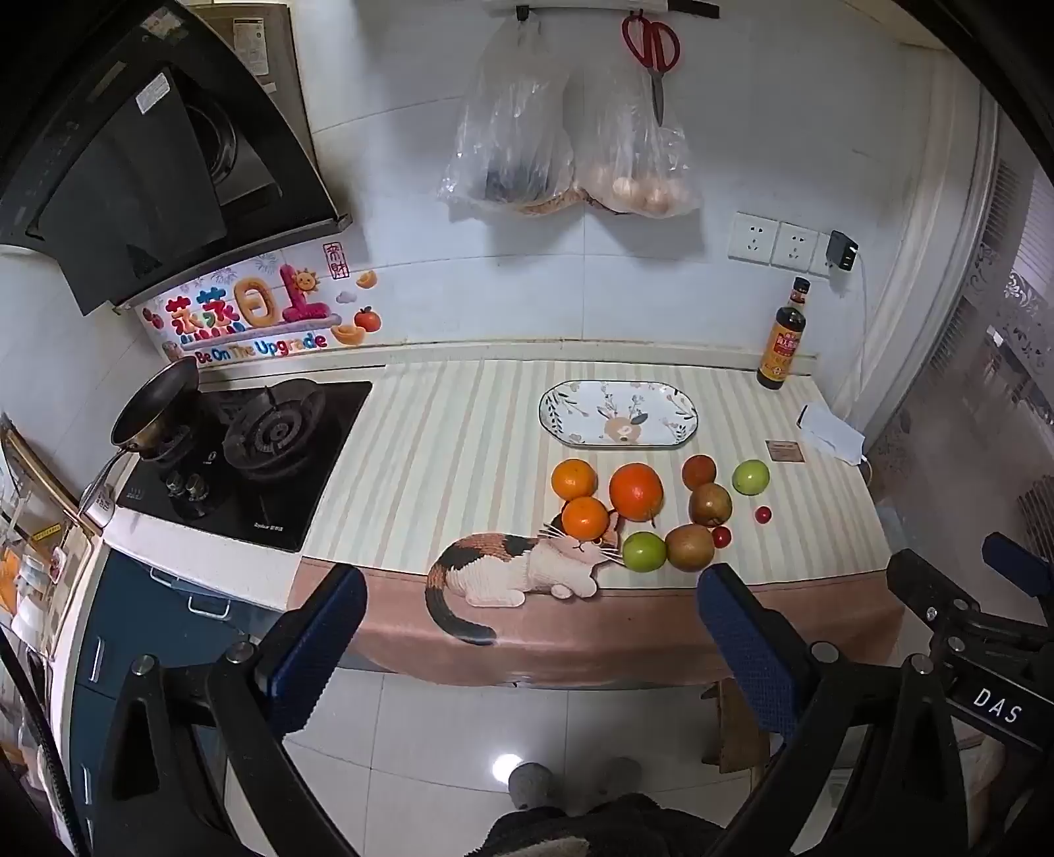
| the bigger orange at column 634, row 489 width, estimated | 76 mm. |
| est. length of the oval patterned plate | 279 mm. |
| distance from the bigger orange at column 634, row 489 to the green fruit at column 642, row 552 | 88 mm. |
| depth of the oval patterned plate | 691 mm. |
